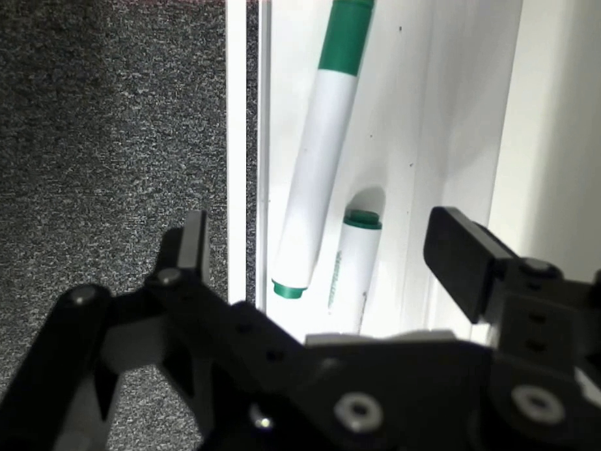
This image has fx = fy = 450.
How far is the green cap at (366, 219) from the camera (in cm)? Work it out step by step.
True span ≈ 1.6 cm
Endpoints: (346, 215), (381, 222)
Apparent span = √((381 − 346)² + (222 − 215)²) = 36 px
Depth = focal length × true span ÷ apparent span = 450 × 1.6 ÷ 36 = 20.0 cm
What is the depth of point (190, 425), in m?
0.976
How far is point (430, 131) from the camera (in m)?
0.196
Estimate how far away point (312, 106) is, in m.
0.182
